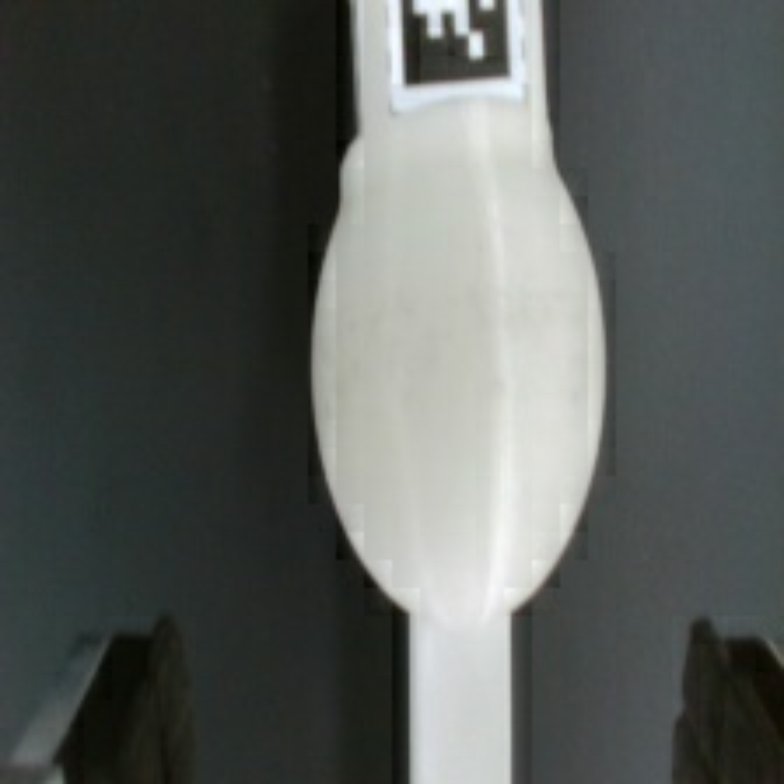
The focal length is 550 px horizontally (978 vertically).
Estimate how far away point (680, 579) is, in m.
0.15
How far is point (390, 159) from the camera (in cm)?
9.9
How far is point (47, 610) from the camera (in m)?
0.15
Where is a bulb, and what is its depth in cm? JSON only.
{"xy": [456, 386], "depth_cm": 9.1}
